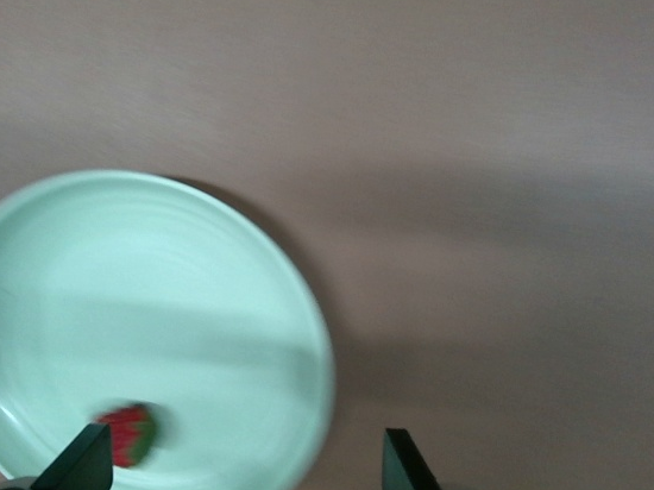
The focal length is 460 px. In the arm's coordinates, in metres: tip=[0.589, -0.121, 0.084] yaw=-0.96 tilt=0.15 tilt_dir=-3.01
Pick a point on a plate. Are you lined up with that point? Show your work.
Plate: at (12, 245)
Where the gripper would land: (268, 363)
Gap right in the image ≈ -0.130 m
Gap up in the image ≈ 0.064 m
Image right, in the arm's axes = (cos(yaw), sin(yaw)) = (cos(-0.96), sin(-0.96)) = (0.574, -0.819)
Image up, in the arm's axes = (-sin(yaw), cos(yaw)) = (0.819, 0.574)
Move = gap right × image right + gap up × image up = -0.130 × (0.574, -0.819) + 0.064 × (0.819, 0.574) = (-0.022, 0.143) m
Goal = tip + move = (0.589, -0.121) + (-0.022, 0.143) = (0.567, 0.022) m
Length of the move = √((-0.022)² + 0.143²) = 0.145 m
Lined up (within 0.02 m)? 0.145 ≥ 0.02, so no
